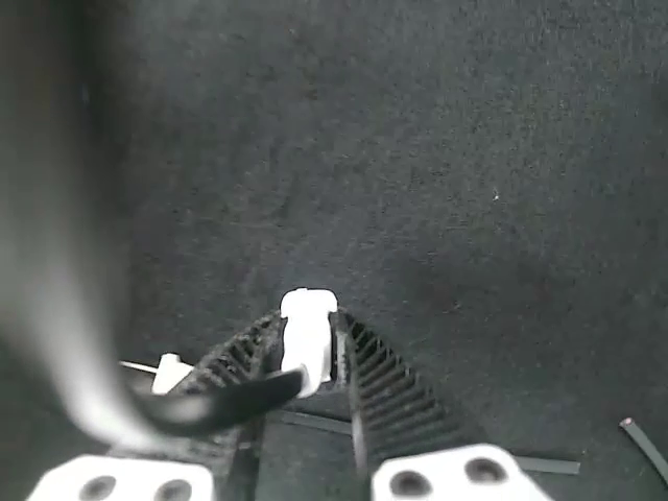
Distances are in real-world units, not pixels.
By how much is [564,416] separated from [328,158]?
0.458 feet

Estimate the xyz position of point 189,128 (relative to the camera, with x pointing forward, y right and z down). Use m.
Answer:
(0.177, -0.052, -0.043)

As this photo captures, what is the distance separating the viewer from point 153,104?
6.94 inches

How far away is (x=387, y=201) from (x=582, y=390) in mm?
109

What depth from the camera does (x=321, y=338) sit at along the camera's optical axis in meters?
0.120

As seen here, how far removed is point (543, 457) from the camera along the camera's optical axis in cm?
19.2

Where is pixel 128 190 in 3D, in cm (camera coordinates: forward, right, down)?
(17.9, -7.5, -2.0)

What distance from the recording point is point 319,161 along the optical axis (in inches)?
7.08

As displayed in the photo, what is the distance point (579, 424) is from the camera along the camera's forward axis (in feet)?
0.629

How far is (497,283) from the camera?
186mm

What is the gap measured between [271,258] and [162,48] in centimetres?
8.7

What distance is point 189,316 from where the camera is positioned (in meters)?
0.183

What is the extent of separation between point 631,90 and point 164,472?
20.1 cm

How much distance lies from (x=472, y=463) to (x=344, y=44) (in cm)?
14.9

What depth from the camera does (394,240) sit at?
183 mm

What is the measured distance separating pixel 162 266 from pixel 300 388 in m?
0.096

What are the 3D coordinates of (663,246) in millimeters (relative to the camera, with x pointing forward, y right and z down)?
(187, 132, 1)

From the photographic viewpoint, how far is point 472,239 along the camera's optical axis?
7.24 inches
